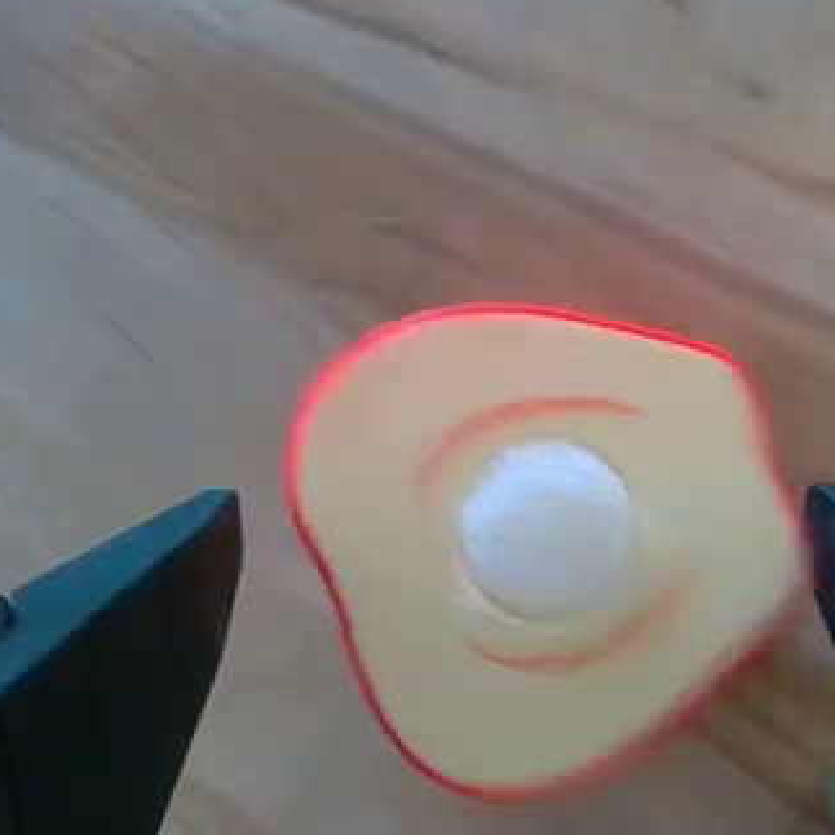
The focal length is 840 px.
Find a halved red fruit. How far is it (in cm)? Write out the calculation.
Position in the image: (541, 513)
Endpoints: (340, 611), (767, 439)
Size in the image = √((767 − 340)² + (611 − 439)²) = 460 px
Physical size ≈ 5.7 cm
Distance from the camera = focal length × physical size ÷ size in the image = 840 × 5.7 ÷ 460 = 10.4 cm
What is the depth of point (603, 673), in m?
0.10
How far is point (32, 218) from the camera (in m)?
0.15
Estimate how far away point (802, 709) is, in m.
0.11
